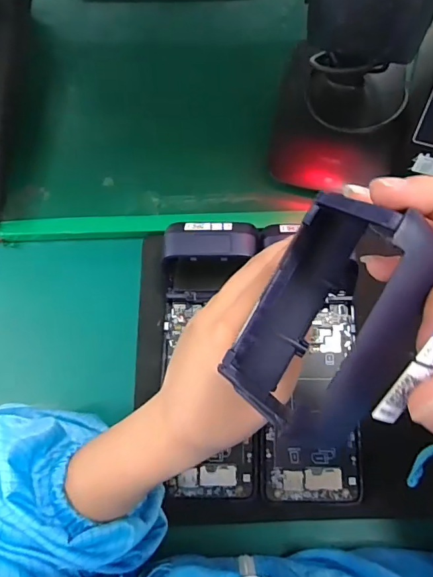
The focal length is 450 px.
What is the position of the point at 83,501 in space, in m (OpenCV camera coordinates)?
(-0.076, 0.124, 0.273)

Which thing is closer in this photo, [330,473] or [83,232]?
[330,473]

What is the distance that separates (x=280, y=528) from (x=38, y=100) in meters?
0.468

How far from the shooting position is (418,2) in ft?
0.728

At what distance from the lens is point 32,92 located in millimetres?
475

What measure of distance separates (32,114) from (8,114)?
0.084 ft

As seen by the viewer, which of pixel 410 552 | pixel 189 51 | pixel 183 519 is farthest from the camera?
pixel 189 51

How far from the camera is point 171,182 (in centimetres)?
44.1

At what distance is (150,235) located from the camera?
43.2 centimetres

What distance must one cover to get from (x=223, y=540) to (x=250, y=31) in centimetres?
50.7

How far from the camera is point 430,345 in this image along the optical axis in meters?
0.120

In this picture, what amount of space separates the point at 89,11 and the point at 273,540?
0.586 m

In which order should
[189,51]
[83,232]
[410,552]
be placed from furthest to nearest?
1. [189,51]
2. [83,232]
3. [410,552]

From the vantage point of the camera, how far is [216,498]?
35.6 cm

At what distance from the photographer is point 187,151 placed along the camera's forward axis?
45.3 centimetres

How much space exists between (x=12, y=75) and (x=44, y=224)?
0.152 metres

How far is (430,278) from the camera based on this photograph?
0.426ft

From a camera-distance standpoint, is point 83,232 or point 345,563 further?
point 83,232

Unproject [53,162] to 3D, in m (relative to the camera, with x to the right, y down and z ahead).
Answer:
(-0.158, -0.124, 0.459)

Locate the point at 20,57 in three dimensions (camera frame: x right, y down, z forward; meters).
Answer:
(-0.193, -0.232, 0.469)

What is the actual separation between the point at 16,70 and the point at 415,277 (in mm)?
468

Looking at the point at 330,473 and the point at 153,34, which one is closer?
the point at 330,473

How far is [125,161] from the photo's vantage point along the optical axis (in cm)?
45.6
